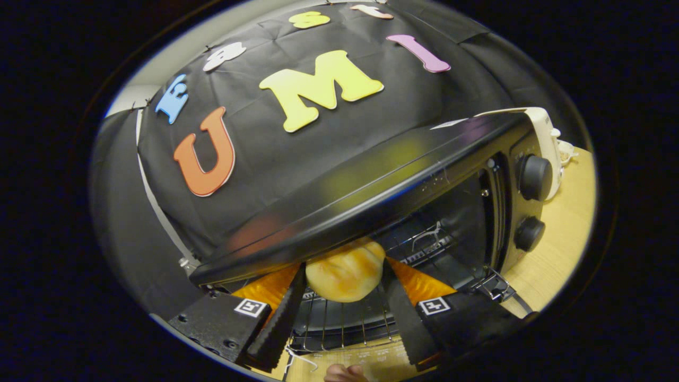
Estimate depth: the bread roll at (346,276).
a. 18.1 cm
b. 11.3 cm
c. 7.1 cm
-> b
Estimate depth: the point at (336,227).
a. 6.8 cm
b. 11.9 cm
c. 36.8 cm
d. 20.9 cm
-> a
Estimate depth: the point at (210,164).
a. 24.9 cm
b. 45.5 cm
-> b
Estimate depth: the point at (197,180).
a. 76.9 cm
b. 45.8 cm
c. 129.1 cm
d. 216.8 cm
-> b
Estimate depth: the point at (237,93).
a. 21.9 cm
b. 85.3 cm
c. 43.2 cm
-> c
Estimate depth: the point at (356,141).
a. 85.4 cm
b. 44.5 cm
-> b
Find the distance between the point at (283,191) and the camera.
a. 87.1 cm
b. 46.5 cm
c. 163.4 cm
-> b
